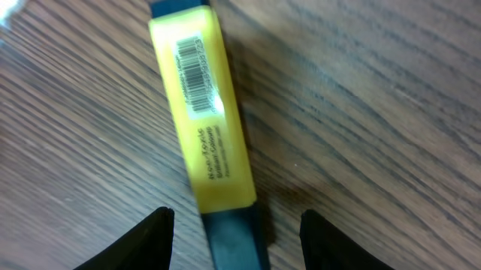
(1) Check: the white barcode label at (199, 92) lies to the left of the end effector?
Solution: Yep.
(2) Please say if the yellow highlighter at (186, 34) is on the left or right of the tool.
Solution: left
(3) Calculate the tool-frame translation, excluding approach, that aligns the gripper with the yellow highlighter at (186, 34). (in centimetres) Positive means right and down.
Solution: -1.8, -6.8
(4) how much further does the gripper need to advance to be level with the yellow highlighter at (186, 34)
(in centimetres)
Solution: 1.9
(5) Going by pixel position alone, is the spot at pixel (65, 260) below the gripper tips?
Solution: Yep.
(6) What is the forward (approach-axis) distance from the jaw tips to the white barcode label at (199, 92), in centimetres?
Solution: 1.4
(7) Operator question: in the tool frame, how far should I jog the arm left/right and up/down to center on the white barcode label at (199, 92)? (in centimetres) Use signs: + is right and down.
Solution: -1.4, -4.8
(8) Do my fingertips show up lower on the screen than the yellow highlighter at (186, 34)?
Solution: Yep.
